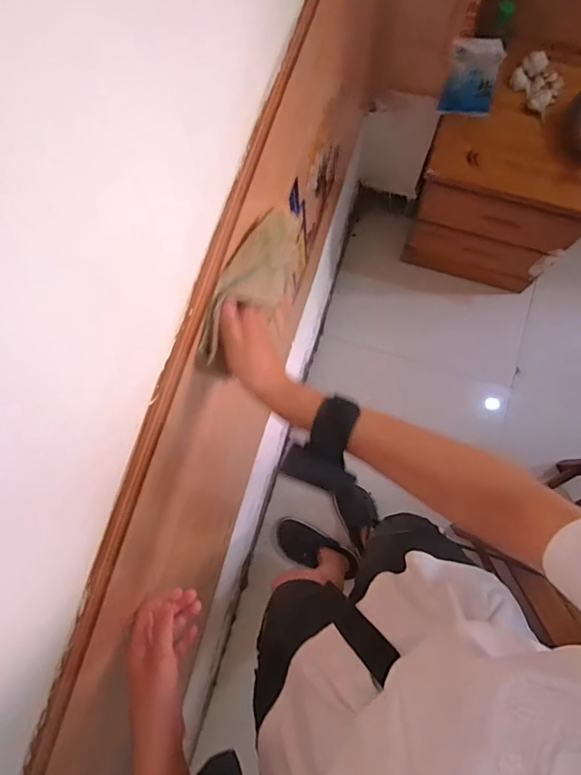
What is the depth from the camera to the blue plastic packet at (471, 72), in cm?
98.8
